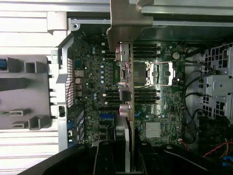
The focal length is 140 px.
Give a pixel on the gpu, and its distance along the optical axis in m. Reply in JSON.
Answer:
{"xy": [127, 116], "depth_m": 0.132}

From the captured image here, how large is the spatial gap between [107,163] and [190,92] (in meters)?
0.408

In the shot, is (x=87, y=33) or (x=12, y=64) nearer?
(x=87, y=33)

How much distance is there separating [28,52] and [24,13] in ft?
0.347

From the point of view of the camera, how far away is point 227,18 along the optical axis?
0.248 meters

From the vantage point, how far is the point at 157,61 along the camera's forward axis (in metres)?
0.395

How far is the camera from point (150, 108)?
408mm

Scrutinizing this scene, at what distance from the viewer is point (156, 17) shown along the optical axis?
0.243m

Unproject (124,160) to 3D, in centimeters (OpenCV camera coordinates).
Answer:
(0.6, 5.6, 11.2)

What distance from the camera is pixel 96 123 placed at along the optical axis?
40.6 centimetres

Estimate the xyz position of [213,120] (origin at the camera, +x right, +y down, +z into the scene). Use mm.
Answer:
(236, 77, 345)

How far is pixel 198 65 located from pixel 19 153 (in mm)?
591

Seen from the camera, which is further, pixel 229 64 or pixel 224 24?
pixel 229 64

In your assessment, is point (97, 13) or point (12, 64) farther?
point (12, 64)

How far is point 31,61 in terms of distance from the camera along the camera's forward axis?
39.6 centimetres

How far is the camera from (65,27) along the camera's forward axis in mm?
236

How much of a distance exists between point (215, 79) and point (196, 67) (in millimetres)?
101

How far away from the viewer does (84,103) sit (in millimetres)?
399
